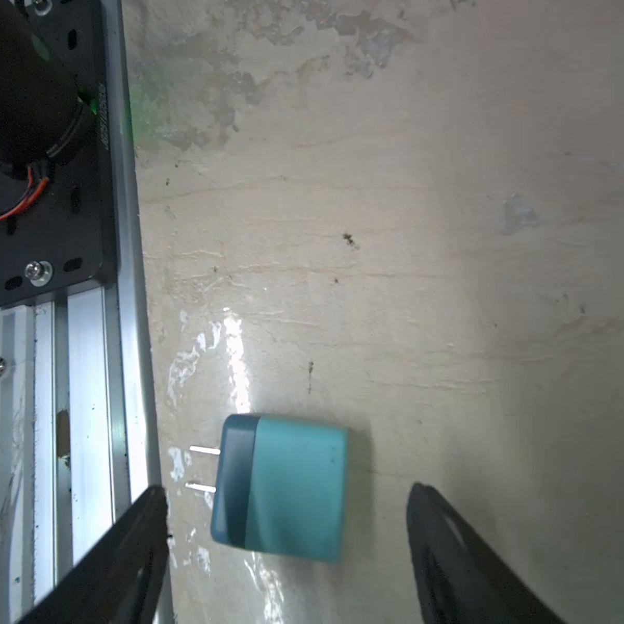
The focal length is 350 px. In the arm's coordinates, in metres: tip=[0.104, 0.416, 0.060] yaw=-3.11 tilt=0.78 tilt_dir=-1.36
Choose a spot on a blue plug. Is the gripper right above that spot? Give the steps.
Blue plug: at (282, 486)
Where the gripper would land: (303, 492)
Offset right in the picture ≈ -0.007 m
Offset up in the picture ≈ 0.001 m
Picture right, in the arm's axes = (cos(yaw), sin(yaw)) = (cos(-3.11), sin(-3.11)) = (-1.000, -0.032)
Picture up, in the arm's axes = (-sin(yaw), cos(yaw)) = (0.032, -1.000)
Move = offset right · picture right + offset up · picture up = -0.007 · (-1.000, -0.032) + 0.001 · (0.032, -1.000) = (0.007, -0.001) m
New position = tip + move = (0.104, 0.416) + (0.007, -0.001) = (0.111, 0.415) m
Distance to move = √(0.007² + (-0.001)²) = 0.007 m
Lined up (within 0.02 m)? 0.007 < 0.02, so yes
